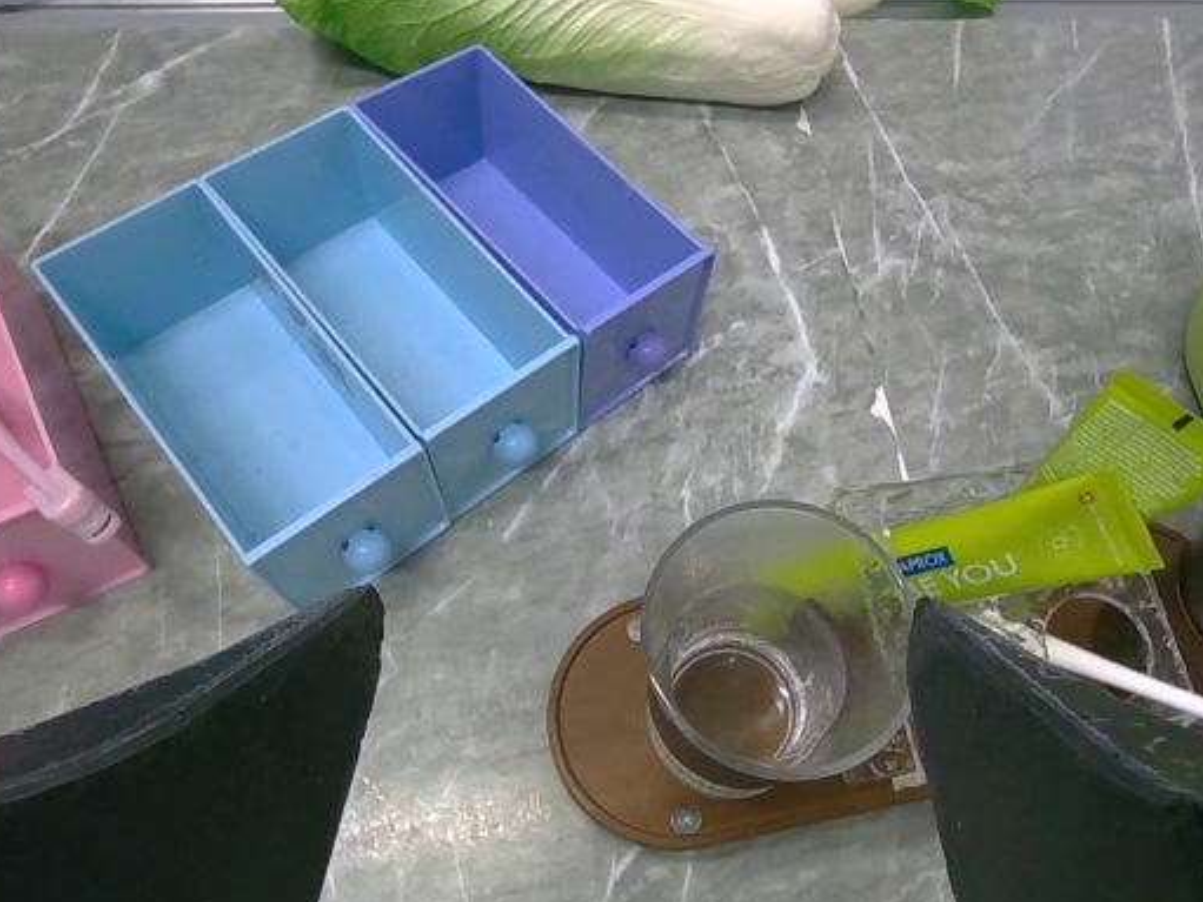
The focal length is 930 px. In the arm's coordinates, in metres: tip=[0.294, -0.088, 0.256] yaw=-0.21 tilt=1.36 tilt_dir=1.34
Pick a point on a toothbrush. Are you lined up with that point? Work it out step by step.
Toothbrush: pixel (52, 491)
Spot straight below the gripper: (592, 833)
Error right in the picture: about -0.191 m
Error up in the picture: about 0.090 m
Picture right, in the arm's axes = (cos(yaw), sin(yaw)) = (cos(-0.21), sin(-0.21)) = (0.978, -0.208)
Picture up, in the arm's axes = (-sin(yaw), cos(yaw)) = (0.208, 0.978)
Move = error right * picture right + error up * picture up = -0.191 * (0.978, -0.208) + 0.090 * (0.208, 0.978) = (-0.168, 0.128) m
New position = tip + move = (0.294, -0.088) + (-0.168, 0.128) = (0.126, 0.040) m
Length of the move = sqrt((-0.168)^2 + 0.128^2) = 0.211 m
Lined up (within 0.02 m)? 0.211 >= 0.02, so no
